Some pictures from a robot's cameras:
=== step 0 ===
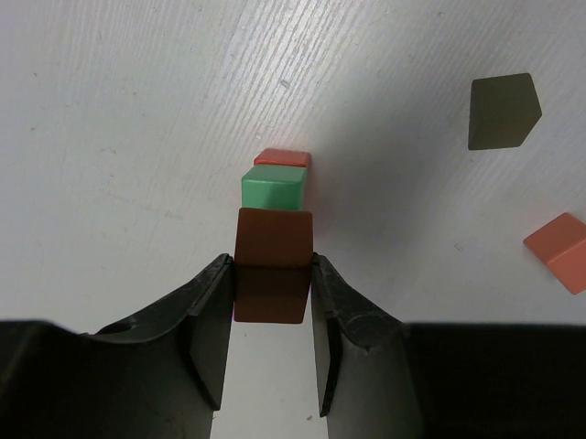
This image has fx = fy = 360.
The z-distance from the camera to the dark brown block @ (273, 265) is 13 cm.
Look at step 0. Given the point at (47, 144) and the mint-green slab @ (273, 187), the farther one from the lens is the point at (47, 144).
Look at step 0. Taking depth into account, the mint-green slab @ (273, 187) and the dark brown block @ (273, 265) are 5 cm apart.
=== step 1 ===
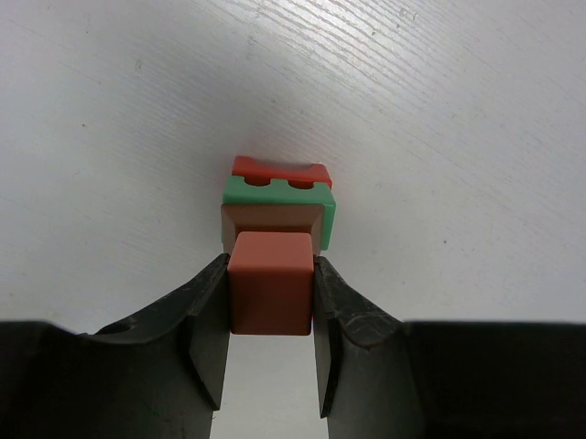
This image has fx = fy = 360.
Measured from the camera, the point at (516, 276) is 29 cm away.
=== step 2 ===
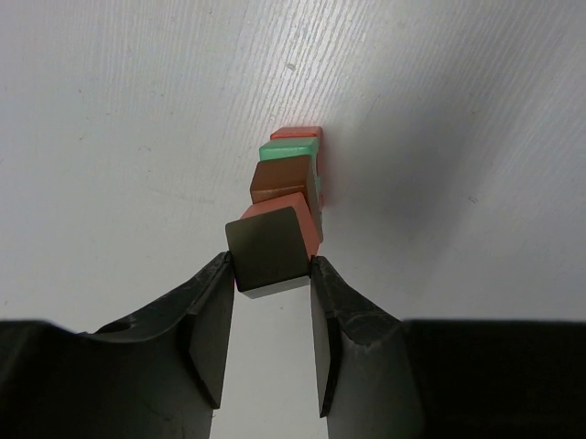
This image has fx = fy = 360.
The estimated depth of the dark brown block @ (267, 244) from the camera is 14 cm.
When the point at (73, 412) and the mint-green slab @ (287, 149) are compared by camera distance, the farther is the mint-green slab @ (287, 149).
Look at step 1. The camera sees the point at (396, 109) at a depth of 22 cm.
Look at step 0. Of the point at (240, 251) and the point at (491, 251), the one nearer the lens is the point at (240, 251).
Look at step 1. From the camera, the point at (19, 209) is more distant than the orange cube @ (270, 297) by 12 cm.
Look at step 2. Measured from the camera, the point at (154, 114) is 27 cm away.
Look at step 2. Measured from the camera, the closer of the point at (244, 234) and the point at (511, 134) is the point at (244, 234).
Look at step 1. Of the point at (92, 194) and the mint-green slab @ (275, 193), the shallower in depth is the mint-green slab @ (275, 193).
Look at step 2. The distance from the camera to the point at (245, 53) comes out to 24 cm.
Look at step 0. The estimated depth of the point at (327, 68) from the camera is 21 cm.
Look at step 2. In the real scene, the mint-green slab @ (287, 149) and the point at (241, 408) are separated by 29 cm, point to point.
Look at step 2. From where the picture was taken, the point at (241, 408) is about 37 cm away.
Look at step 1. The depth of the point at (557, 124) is 23 cm.
